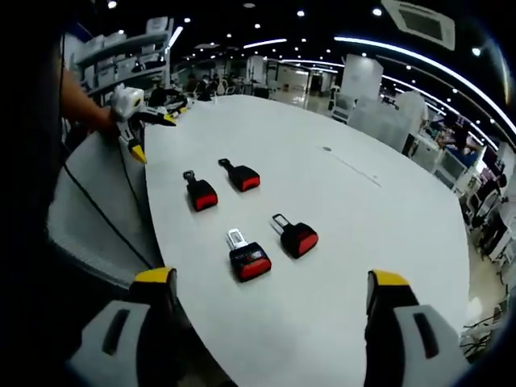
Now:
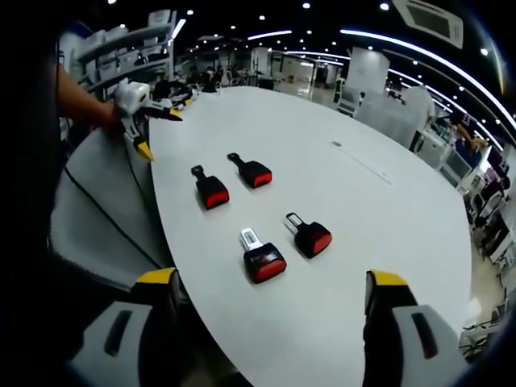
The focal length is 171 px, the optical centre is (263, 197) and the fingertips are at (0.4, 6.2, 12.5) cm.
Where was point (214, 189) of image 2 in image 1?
[204, 192]
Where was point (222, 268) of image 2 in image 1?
[209, 267]
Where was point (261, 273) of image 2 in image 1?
[246, 272]
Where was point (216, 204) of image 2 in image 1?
[205, 206]
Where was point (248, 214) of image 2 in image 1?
[236, 215]
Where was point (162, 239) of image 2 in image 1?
[153, 239]
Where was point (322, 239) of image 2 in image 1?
[307, 239]
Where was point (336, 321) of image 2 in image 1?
[323, 320]
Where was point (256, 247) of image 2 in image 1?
[242, 246]
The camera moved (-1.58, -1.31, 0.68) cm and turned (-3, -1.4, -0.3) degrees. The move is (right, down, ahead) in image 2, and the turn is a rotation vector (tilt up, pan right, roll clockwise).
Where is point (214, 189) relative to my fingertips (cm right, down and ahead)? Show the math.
Match in image 1: (204, 192)
Lens distortion: small
Without the rotation = (204, 192) rotated by (3, 1.4, 0.3) degrees = (209, 183)
Parallax in y = 183 - 189 = -6 px, too small to triangulate
Estimated depth ~ 30.8 cm
Right of the camera ~ -9.1 cm
Down from the camera ~ -1.5 cm
Offset = (right, down, depth) - fingertips = (-9.1, -1.5, 30.8) - (0.4, 6.2, 12.5) = (-9.5, -7.7, 18.3) cm
Is that point where the fingertips would close? no
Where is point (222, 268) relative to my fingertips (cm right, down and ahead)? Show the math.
Match in image 1: (209, 267)
Lens distortion: too large to triangulate
Estimated depth ~ 23.1 cm
Right of the camera ~ -6.1 cm
Down from the camera ~ 10.3 cm
Offset = (right, down, depth) - fingertips = (-6.1, 10.3, 23.1) - (0.4, 6.2, 12.5) = (-6.5, 4.1, 10.6) cm
Is that point where the fingertips would close? no
